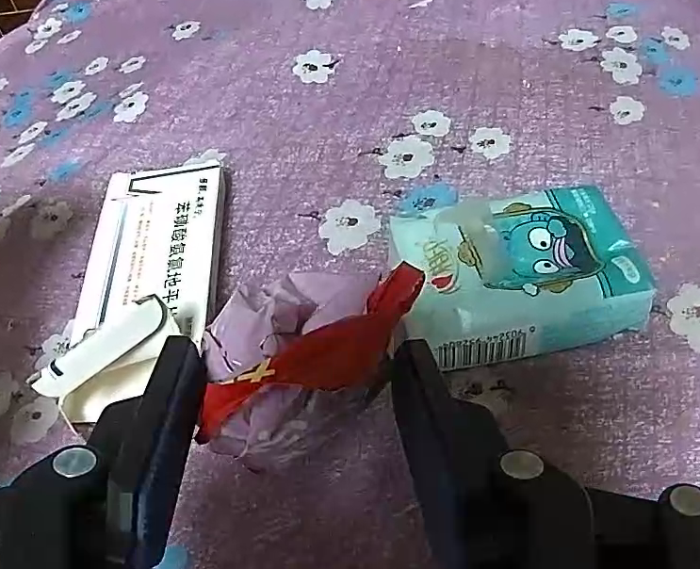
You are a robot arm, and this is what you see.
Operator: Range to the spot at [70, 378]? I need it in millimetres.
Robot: The distance between the lens and the spot at [70, 378] is 152 millimeters.
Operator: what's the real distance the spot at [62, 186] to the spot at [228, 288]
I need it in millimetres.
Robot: A straight line from the spot at [62, 186] to the spot at [228, 288] would be 123 millimeters long.
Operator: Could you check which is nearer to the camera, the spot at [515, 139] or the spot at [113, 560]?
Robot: Between the spot at [515, 139] and the spot at [113, 560], the lens is nearest to the spot at [113, 560].
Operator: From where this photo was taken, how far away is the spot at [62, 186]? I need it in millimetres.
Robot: The distance from the camera to the spot at [62, 186] is 258 millimeters.
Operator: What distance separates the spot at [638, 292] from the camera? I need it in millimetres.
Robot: The spot at [638, 292] has a depth from the camera of 155 millimeters.
